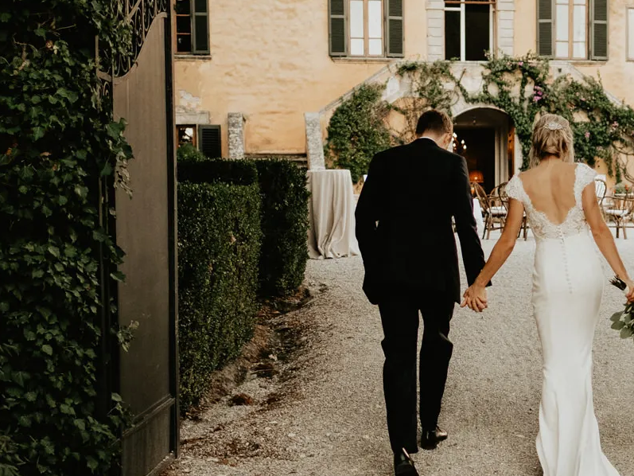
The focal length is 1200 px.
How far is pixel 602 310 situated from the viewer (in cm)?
1025

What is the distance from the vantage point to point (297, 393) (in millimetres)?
7520

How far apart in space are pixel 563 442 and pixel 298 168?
8155 millimetres

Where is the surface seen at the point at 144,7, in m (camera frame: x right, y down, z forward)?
(-0.71, -0.96, 5.27)

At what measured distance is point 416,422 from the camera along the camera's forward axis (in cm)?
579

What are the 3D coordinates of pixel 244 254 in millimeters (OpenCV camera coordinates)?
(-508, 123, 8707)

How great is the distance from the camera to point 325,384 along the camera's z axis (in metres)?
7.69

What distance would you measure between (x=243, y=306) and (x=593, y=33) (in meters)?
16.9

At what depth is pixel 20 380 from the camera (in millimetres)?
4301

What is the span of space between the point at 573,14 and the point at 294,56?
18.4 feet

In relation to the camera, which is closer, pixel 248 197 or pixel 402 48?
pixel 248 197

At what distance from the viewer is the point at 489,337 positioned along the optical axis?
879 cm

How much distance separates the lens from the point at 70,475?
4.49m

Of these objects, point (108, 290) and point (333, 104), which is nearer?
point (108, 290)

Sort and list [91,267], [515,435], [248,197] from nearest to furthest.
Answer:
[91,267] < [515,435] < [248,197]

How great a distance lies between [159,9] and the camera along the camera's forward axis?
548cm

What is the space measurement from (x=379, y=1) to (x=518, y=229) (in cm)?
1903

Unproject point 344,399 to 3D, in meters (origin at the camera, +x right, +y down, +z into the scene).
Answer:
(0.16, 0.98, 7.26)

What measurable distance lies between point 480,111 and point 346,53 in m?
2.89

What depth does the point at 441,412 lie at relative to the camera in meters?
6.74

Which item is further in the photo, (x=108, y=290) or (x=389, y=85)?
(x=389, y=85)

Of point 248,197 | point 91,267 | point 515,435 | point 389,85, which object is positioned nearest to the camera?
point 91,267

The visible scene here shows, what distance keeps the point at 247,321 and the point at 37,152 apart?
478 centimetres
